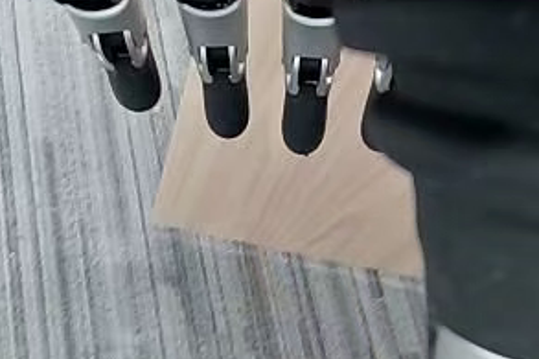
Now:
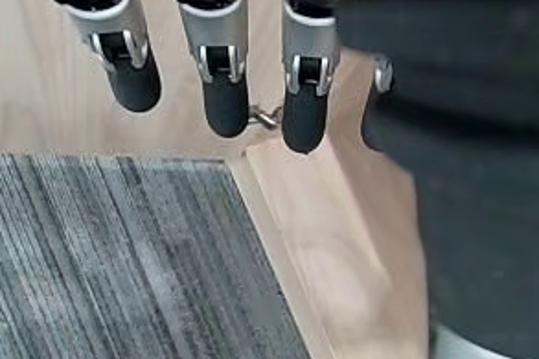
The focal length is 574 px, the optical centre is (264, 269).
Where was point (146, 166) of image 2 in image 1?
[388, 282]
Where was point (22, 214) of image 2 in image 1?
[291, 306]
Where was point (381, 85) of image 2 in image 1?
on the gripper
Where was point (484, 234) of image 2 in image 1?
on the gripper
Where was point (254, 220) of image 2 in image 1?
hidden
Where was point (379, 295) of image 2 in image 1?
out of view
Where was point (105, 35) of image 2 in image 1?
on the gripper
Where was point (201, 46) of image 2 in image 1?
on the gripper
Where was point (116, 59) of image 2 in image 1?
on the gripper
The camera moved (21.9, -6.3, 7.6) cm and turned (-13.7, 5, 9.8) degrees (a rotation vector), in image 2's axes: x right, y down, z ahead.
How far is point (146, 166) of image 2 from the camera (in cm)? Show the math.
Match in image 1: (388, 282)
Lens distortion: small
Corrected for the turn = (388, 282) rotated by (13.7, -5, -9.8) degrees = (328, 127)
Parallax in x = 328 - 146 = 182 px
Pixels from centre = 328 - 264 = 64 px
Depth = (focal length * move right - pixels from centre * move ahead) / parallax = (574 * 21.9 - 64 * 7.6) / 182 = (12570.6 - 486.4) / 182 = 12084.2 / 182 = 66.4 cm
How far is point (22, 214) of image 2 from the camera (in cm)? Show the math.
Match in image 1: (291, 306)
Lens distortion: small
Corrected for the turn = (291, 306) rotated by (13.7, -5, -9.8) degrees = (235, 167)
Parallax in x = 235 - 22 = 213 px
Pixels from centre = 235 - 264 = -29 px
Depth = (focal length * move right - pixels from centre * move ahead) / parallax = (574 * 21.9 - (-29) * 7.6) / 213 = (12570.6 - (-220.4)) / 213 = 12791 / 213 = 60.1 cm
